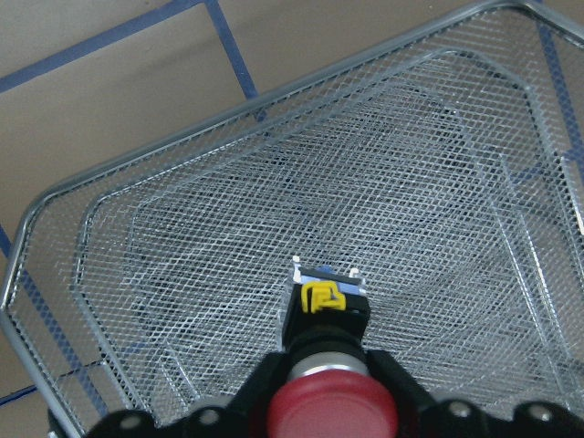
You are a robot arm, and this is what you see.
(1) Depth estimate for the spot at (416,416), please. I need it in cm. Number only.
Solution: 10.8
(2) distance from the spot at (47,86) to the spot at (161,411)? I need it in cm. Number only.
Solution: 27.8
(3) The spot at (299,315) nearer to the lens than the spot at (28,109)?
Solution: Yes
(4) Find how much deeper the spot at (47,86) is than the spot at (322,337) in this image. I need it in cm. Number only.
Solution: 18.3
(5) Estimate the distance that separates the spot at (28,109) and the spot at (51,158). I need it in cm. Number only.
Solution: 4.1
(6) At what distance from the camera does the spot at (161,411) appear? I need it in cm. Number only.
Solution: 34.9
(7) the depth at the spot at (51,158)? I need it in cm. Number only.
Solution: 33.9
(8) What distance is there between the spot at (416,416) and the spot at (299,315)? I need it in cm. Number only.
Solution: 6.5
